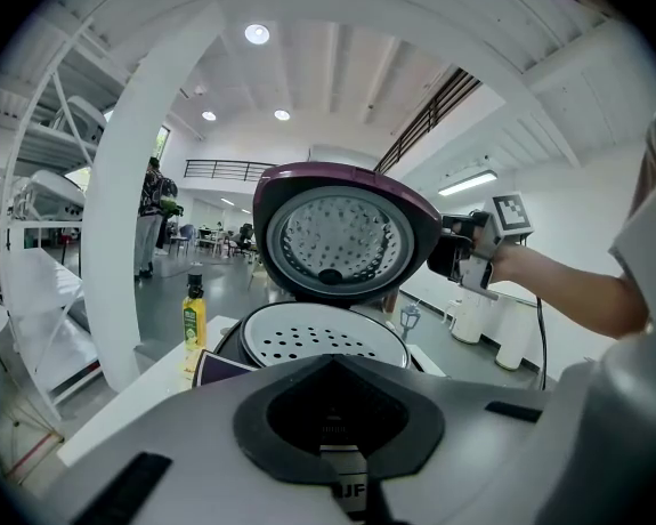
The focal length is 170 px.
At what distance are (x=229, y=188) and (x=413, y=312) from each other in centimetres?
739.9

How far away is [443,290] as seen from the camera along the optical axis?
9.933 ft

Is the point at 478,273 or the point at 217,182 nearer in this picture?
the point at 478,273

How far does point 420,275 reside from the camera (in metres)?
3.910

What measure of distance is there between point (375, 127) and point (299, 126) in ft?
10.031

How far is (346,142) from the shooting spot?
604.4 cm

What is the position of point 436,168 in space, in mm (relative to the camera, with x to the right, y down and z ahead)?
(1739, -1537, 2331)

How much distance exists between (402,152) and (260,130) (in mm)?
5678

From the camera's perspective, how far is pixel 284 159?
19.913 feet

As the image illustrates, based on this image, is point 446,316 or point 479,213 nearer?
point 479,213

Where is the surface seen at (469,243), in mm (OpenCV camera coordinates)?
(202, -29, 206)

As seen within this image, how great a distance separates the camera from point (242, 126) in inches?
219.33

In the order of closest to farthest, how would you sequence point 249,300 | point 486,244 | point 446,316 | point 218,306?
point 486,244, point 218,306, point 249,300, point 446,316

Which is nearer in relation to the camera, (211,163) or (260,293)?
(260,293)

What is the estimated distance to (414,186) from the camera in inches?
132.41

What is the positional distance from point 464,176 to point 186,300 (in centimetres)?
377.5

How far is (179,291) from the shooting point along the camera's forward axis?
180.5 cm

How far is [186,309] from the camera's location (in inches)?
13.61

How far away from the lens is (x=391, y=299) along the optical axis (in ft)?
8.709

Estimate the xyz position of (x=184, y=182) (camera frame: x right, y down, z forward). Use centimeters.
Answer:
(-594.7, -339.3, 560.9)

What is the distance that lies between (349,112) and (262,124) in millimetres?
3461

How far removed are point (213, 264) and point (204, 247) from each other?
2002 mm

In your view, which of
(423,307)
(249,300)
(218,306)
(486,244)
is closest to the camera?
(486,244)
